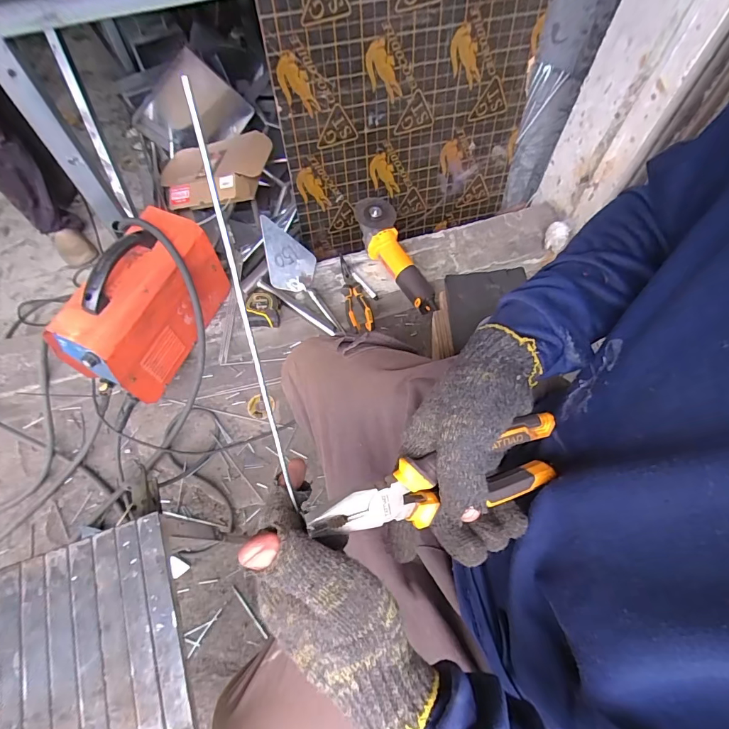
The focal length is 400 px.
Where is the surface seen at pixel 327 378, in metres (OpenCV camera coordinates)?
(-0.055, 0.024, 0.578)

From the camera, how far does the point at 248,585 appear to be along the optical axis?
2.411 feet

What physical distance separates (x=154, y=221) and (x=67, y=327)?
0.247 meters

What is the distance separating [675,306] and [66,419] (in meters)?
1.098

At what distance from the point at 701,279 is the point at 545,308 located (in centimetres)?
9.2

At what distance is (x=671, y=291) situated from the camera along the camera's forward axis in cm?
25.1

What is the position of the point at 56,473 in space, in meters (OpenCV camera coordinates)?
(-0.676, 0.241, 0.831)

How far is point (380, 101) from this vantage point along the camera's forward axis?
2.812 feet

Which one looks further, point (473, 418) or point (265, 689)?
point (265, 689)

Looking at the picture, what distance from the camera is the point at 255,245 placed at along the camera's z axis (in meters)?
1.217

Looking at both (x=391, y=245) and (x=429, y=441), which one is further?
(x=391, y=245)

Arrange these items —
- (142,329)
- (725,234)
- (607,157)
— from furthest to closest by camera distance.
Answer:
(607,157)
(142,329)
(725,234)

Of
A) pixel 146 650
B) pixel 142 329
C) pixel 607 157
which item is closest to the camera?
pixel 146 650

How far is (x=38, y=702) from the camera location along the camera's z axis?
352 millimetres

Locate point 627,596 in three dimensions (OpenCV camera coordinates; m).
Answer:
(0.145, 0.129, 0.217)

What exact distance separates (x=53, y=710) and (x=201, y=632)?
15.29 inches

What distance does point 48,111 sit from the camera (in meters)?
0.738

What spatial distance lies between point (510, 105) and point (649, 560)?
101.2cm

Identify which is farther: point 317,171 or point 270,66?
point 317,171

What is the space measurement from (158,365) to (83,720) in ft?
1.829

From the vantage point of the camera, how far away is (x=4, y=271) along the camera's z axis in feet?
4.650

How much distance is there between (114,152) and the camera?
1758 mm

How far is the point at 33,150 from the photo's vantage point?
1250 millimetres
